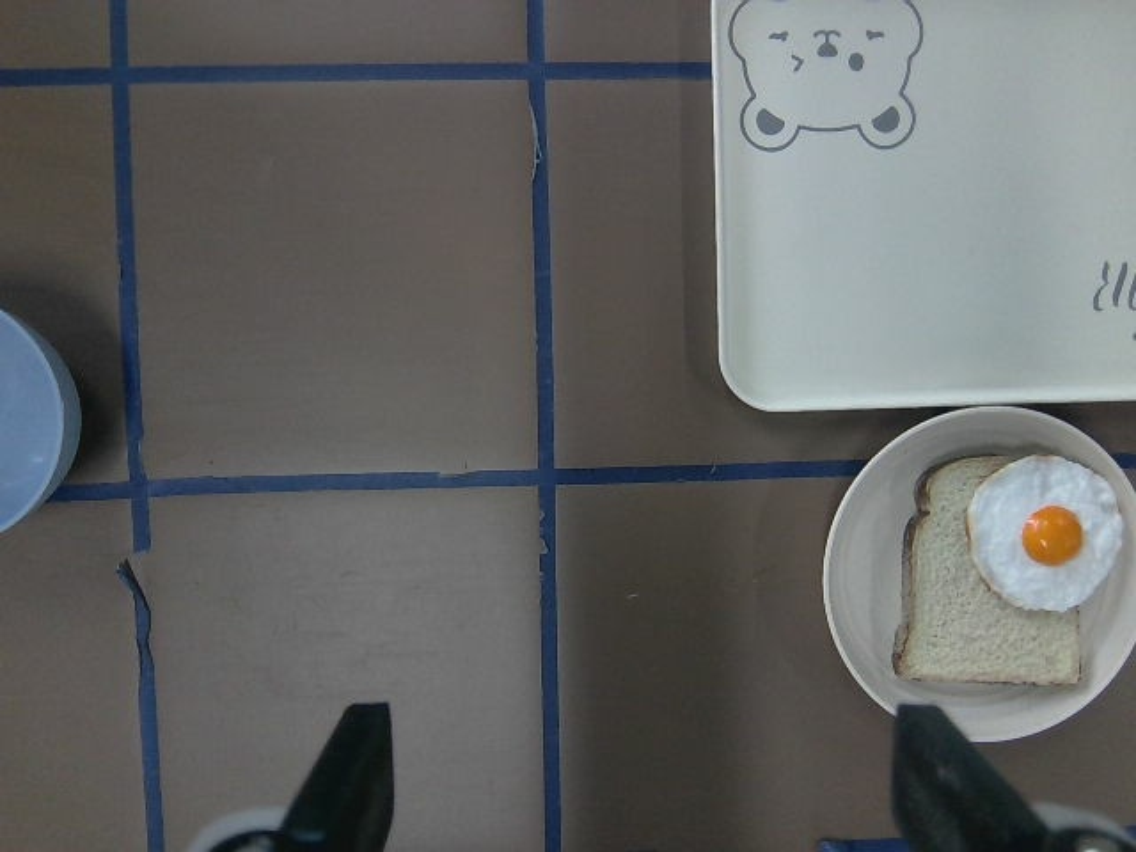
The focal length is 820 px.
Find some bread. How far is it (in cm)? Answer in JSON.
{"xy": [961, 634], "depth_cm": 48.6}
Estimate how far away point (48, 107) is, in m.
0.473
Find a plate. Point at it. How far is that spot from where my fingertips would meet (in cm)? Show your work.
Where the fingertips would meet: pixel (636, 724), depth ≈ 16.0 cm
Plate: pixel (865, 536), depth ≈ 49.7 cm
Forward = object depth - fingertip depth = 49.7 - 16.0 = 33.7 cm
Right of the fingertips ≈ 16.4 cm
Down from the fingertips ≈ 0.8 cm
Straight-line distance = √(forward² + right² + down²) = √(33.7² + 16.4² + 0.8²) = 37.5 cm
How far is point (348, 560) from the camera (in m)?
0.492
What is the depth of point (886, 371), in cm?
49.8
